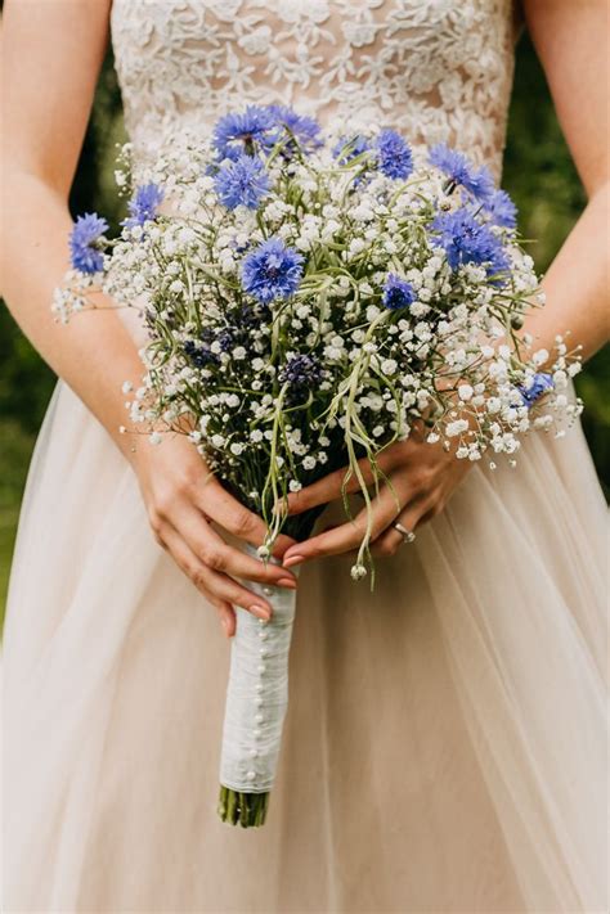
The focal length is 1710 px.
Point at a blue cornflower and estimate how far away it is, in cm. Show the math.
Pixel: (469, 241)
Edge pixels: (435, 219), (507, 269)
Size in pixels = sqrt((507 - 435)^2 + (269 - 219)^2) = 88 px
Real size ≈ 5.1 cm
Distance = focal length * real size / size in pixels = 1710 * 5.1 / 88 = 99.1 cm
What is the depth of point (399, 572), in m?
1.222
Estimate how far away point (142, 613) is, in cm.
123.3
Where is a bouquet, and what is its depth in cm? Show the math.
Pixel: (317, 337)
Edge pixels: (260, 820), (337, 136)
Size in pixels = sqrt((337 - 260)^2 + (820 - 136)^2) = 688 px
Real size ≈ 41.8 cm
Distance = focal length * real size / size in pixels = 1710 * 41.8 / 688 = 103.9 cm
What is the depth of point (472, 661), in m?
1.216
